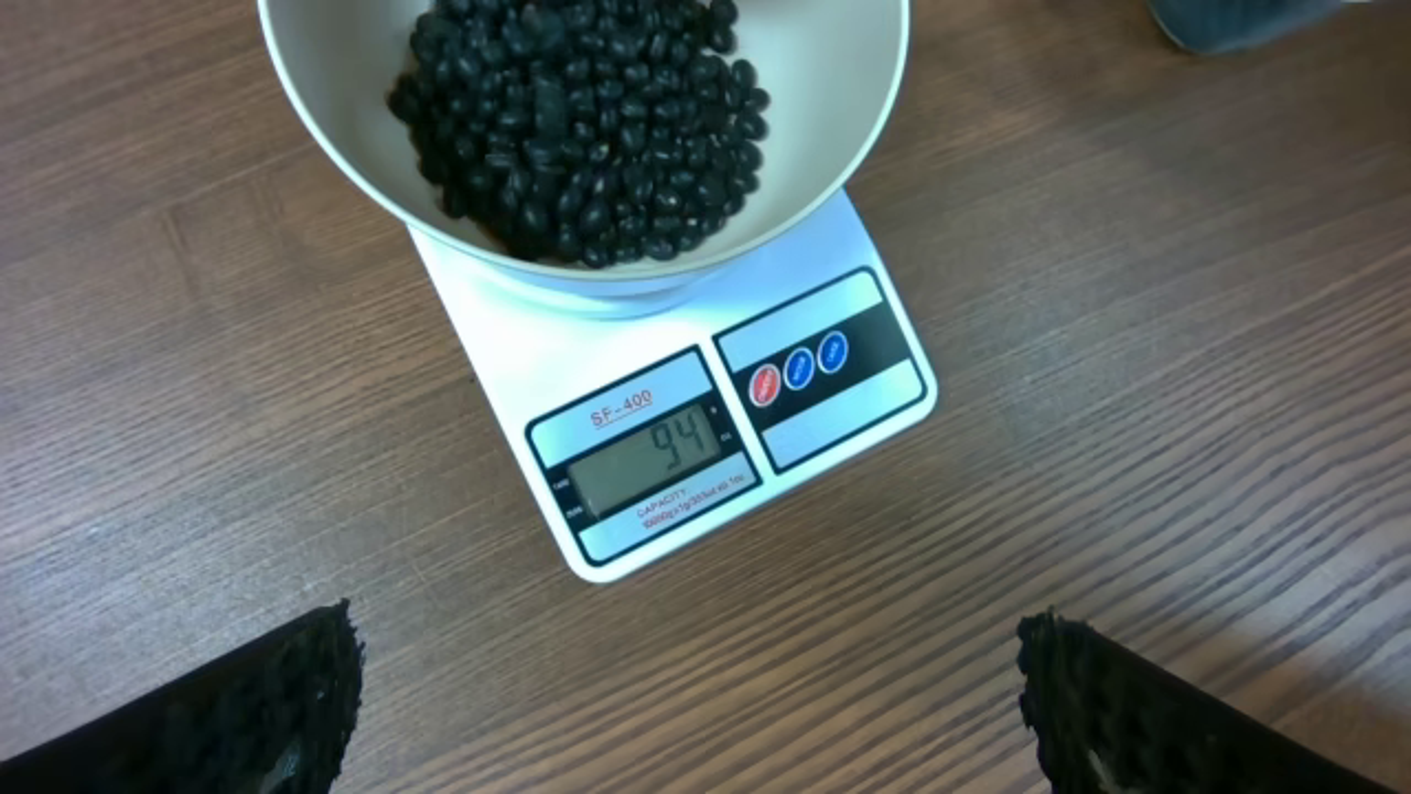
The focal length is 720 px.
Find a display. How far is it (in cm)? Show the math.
Pixel: (673, 444)
Opposite edges: (580, 493), (709, 426)
Apparent size = sqrt((709 - 580)^2 + (493 - 426)^2) = 145 px
Physical size: about 5.1 cm
Distance from the camera = focal length * physical size / apparent size = 720 * 5.1 / 145 = 25.3 cm
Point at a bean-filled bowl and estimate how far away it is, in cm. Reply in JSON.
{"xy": [501, 111], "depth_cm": 22.9}
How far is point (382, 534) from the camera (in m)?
0.256
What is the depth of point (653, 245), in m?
0.236
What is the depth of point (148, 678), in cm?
24.0
